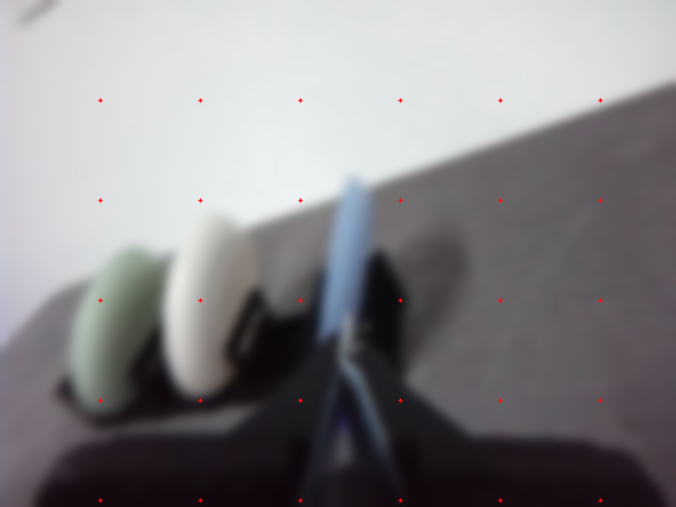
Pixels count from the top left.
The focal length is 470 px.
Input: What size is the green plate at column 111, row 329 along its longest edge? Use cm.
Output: At full length, the green plate at column 111, row 329 measures close to 18.4 cm.
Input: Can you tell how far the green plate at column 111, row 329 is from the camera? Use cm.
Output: From where the picture was taken, the green plate at column 111, row 329 is about 48.9 cm away.
